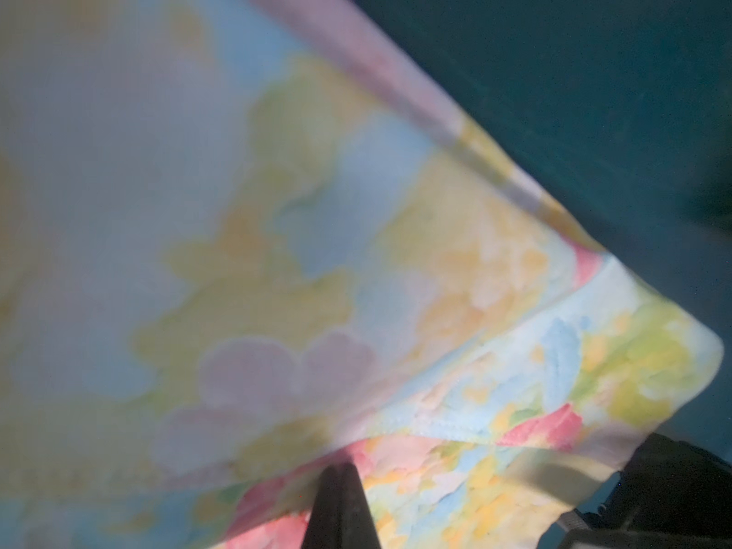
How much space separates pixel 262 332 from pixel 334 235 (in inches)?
1.12

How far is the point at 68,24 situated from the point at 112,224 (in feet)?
0.093

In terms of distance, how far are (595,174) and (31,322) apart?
0.471 feet

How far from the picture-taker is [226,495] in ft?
0.266

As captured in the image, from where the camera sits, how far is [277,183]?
61mm

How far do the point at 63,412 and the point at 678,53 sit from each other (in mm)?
179

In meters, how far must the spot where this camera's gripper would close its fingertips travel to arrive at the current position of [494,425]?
0.059

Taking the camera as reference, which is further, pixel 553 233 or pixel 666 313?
pixel 666 313

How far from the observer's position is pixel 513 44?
7.3 centimetres

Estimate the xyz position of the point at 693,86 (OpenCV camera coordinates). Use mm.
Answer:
(99, -53, 106)

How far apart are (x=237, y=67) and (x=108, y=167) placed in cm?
2.8

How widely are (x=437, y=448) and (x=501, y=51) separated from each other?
108 millimetres

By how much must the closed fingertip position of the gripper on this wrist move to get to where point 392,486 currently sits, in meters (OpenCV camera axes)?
(0.018, 0.013, 0.014)

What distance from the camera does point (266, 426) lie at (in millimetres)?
79

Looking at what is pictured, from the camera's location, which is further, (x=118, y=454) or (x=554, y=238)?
(x=554, y=238)

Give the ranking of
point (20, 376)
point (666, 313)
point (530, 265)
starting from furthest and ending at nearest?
point (666, 313), point (530, 265), point (20, 376)

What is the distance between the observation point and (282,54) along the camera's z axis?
0.054m

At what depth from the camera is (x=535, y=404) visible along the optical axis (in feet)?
0.379

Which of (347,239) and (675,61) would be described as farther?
(675,61)

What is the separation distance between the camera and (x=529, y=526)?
0.160 meters

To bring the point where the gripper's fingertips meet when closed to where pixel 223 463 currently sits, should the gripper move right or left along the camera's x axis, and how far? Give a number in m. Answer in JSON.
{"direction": "left", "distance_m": 0.030}

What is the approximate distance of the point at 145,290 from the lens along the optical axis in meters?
0.060

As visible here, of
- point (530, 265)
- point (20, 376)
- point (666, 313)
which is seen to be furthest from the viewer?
point (666, 313)

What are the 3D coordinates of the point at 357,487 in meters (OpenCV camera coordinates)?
(-0.002, 0.052, 0.077)

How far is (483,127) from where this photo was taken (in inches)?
3.03

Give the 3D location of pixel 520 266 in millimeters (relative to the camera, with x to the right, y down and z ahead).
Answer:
(43, -2, 90)

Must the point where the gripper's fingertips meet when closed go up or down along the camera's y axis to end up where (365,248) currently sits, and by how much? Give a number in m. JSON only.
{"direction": "up", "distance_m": 0.062}
